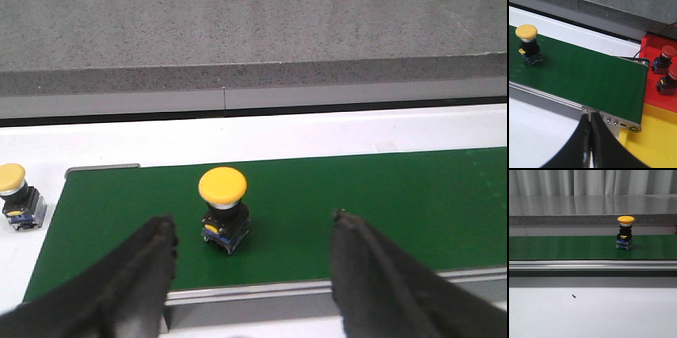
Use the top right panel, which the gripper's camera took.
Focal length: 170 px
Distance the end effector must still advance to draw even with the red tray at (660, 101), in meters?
0.282m
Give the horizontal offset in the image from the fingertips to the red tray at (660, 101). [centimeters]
right: 16.9cm
